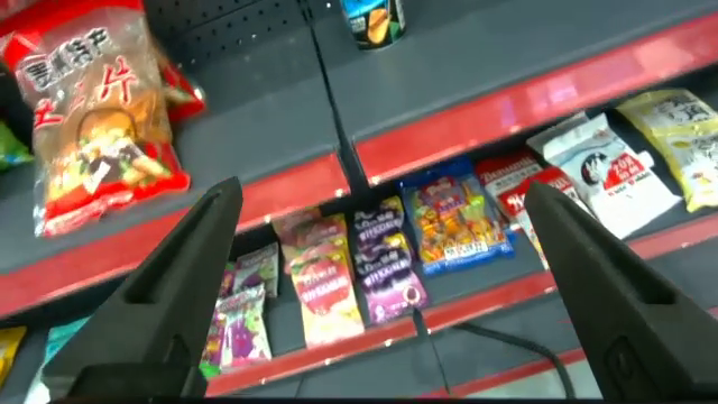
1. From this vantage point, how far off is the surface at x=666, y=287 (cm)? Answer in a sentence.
In camera coordinates, the surface at x=666, y=287 has a depth of 8.0 cm.
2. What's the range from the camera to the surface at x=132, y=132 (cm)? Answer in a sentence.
Looking through the camera, the surface at x=132, y=132 is about 37.3 cm away.
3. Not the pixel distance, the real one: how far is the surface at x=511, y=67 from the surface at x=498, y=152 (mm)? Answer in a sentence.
A string stretched from the surface at x=511, y=67 to the surface at x=498, y=152 would measure 490 mm.
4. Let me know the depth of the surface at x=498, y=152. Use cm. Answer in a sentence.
From the viewpoint of this photo, the surface at x=498, y=152 is 79.8 cm away.
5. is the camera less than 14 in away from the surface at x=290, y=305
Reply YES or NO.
NO.
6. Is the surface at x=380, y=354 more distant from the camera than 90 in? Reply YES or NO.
NO.
